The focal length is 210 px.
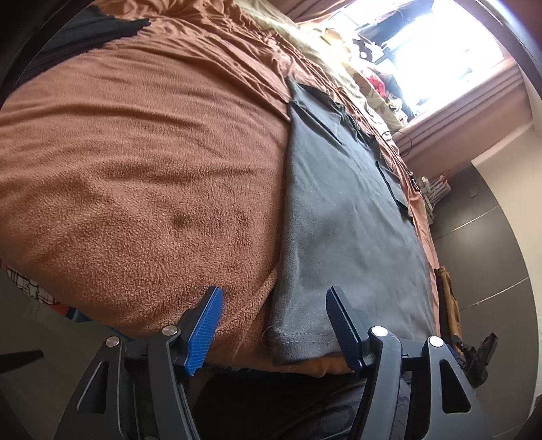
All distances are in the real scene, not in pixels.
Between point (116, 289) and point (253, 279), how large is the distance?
0.09 metres

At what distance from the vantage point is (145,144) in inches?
5.16

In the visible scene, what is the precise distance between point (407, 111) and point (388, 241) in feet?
6.51

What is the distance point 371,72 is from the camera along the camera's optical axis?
1273mm

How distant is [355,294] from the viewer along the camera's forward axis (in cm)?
21.2

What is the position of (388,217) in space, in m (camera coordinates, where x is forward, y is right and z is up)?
(0.409, 0.251, 0.038)

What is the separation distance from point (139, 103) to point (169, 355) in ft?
0.69

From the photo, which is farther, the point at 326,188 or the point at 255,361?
the point at 326,188

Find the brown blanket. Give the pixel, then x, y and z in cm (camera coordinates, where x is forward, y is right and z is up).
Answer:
(136,169), at (11.7, -9.4, 4.5)

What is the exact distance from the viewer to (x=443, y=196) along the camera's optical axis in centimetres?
157.6

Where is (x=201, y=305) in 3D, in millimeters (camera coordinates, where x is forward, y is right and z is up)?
(92, -34, -33)

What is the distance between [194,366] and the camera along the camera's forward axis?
0.07 metres

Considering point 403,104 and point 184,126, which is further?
point 403,104

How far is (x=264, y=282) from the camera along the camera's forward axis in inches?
5.97

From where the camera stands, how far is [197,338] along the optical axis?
74 millimetres

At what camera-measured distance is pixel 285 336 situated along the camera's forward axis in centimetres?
12.4

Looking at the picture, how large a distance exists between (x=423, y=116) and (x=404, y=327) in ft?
6.07
